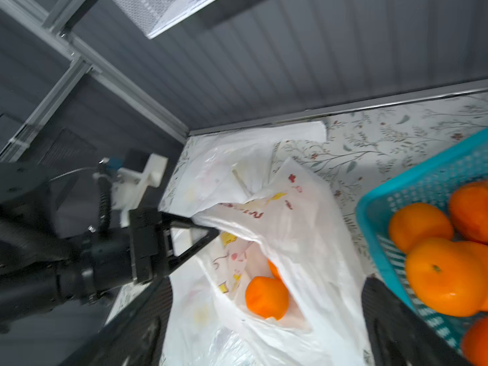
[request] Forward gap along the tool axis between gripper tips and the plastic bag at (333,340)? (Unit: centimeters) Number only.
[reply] 6.6
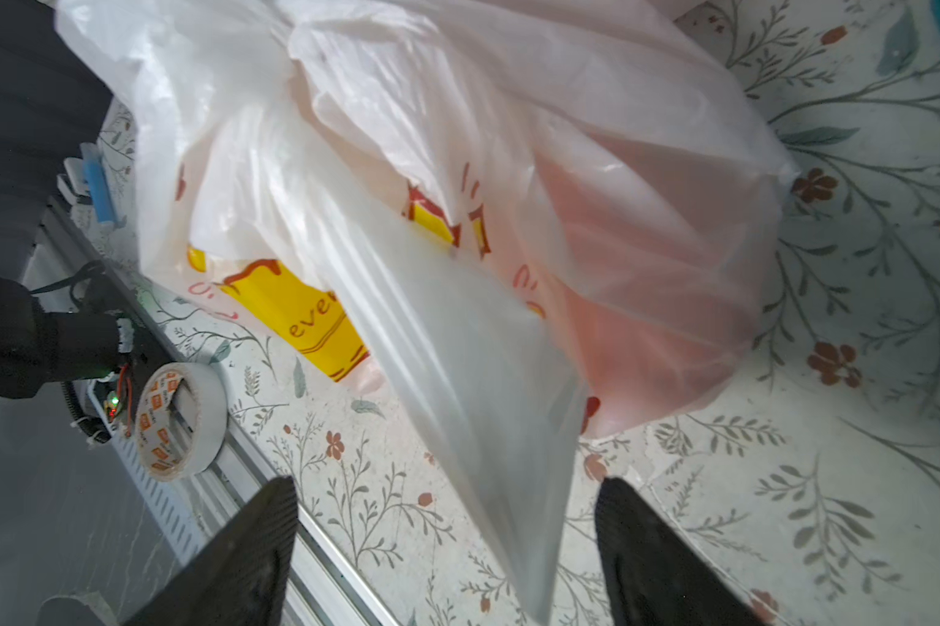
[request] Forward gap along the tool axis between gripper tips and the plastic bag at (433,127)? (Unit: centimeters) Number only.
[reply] 3.0
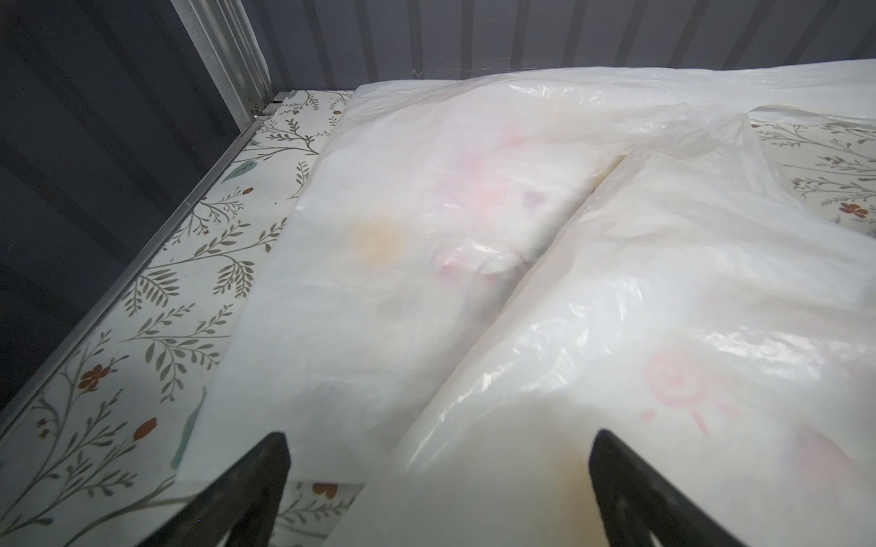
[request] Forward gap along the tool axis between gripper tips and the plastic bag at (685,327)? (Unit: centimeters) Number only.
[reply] 4.6
